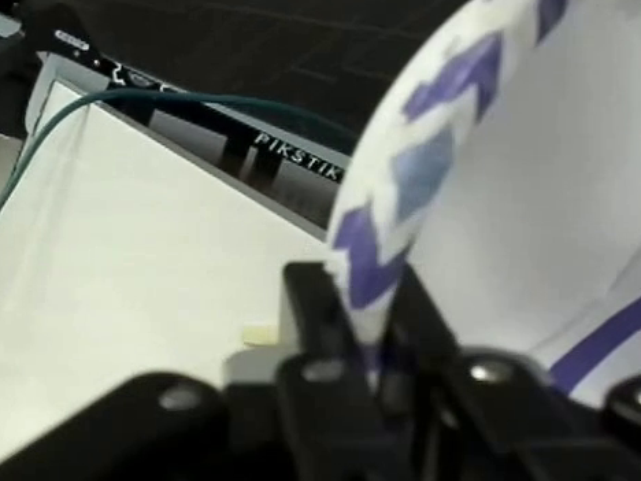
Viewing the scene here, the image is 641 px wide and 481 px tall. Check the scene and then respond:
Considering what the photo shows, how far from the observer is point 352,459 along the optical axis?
0.338 ft

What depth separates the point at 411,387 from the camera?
14.3 cm

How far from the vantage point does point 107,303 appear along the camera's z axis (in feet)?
2.52

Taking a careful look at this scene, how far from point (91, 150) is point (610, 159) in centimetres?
76.1

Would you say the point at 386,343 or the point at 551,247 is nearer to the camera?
the point at 386,343

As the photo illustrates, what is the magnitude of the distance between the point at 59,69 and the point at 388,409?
104.4 cm

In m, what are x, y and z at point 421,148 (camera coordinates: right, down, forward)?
(0.013, -0.012, 0.136)

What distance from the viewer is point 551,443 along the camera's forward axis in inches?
4.32

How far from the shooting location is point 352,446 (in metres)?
0.10

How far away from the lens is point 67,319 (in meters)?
0.84

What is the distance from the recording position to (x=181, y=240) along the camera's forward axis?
27.17 inches

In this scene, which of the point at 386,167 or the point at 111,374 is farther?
the point at 111,374

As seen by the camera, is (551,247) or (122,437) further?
(551,247)

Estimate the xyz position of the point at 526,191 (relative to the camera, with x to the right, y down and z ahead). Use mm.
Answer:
(40, -10, 211)

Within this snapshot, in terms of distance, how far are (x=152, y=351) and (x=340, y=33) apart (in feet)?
6.42

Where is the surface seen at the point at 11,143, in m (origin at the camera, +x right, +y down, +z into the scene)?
(-0.360, -0.114, 1.135)

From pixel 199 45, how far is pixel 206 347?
2.84 m

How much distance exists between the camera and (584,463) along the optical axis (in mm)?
106

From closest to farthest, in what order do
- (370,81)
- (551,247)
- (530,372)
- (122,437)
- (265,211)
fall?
(122,437) < (530,372) < (551,247) < (265,211) < (370,81)

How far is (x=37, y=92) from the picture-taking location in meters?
1.13

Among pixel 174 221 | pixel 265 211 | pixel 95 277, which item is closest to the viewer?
pixel 265 211
